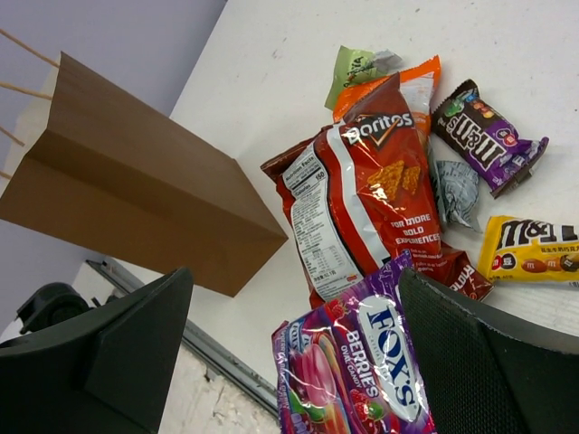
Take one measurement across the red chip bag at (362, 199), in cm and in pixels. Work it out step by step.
Real size ≈ 13.9 cm
Opposite edges: (290, 224), (428, 177)
Size in pixels = √((428 − 290)² + (224 − 177)²) = 146 px
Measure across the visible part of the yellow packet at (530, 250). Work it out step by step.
Real size ≈ 4.5 cm
Opposite edges: (528, 281), (532, 220)
Size in pixels = √((532 − 528)² + (281 − 220)²) = 61 px
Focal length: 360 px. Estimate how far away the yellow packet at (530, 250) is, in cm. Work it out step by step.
Depth = focal length × real size / size in pixels = 360 × 4.5 / 61 = 26.6 cm
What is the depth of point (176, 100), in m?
0.880
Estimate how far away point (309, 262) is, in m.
0.349
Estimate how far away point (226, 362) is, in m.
0.433
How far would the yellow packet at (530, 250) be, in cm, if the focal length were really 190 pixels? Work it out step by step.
Depth = focal length × real size / size in pixels = 190 × 4.5 / 61 = 14.0 cm
